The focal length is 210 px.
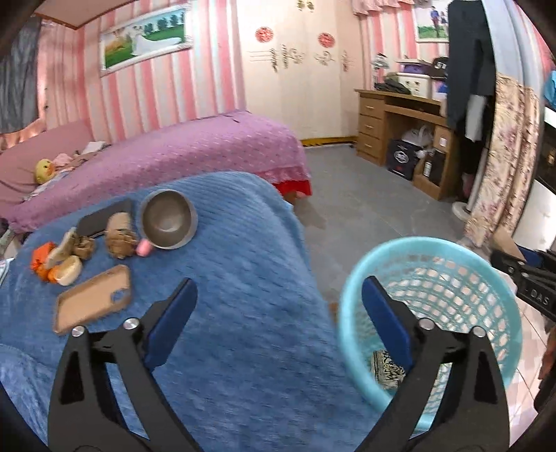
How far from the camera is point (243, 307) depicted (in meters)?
0.189

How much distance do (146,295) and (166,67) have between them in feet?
9.666

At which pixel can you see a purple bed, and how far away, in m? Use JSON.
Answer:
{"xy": [167, 153], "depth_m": 0.883}

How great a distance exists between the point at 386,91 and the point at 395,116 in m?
0.254

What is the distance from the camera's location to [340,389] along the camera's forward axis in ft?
0.395

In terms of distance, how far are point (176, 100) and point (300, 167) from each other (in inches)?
88.36

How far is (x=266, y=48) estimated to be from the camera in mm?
1727

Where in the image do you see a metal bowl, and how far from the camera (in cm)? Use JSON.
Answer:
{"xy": [169, 219], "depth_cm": 29.9}

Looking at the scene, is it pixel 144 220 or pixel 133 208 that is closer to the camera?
pixel 144 220

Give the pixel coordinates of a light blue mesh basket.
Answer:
[462, 278]

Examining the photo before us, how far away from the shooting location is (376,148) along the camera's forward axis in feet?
5.965

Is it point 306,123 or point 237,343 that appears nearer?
point 237,343

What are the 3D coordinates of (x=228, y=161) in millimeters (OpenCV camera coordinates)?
(-227, -274, 947)

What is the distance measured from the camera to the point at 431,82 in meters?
1.202

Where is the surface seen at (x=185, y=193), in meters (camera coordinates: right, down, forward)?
(-0.177, -0.052, 0.381)

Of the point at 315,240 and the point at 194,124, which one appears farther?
the point at 194,124

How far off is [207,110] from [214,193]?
2.610 m

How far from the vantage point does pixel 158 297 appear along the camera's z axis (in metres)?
0.199

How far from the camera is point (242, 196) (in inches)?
14.34

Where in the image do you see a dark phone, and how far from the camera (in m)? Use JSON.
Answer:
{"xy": [103, 217], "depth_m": 0.323}

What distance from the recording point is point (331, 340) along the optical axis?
0.526 feet

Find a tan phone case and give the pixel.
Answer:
(94, 303)

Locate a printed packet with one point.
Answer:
(387, 372)
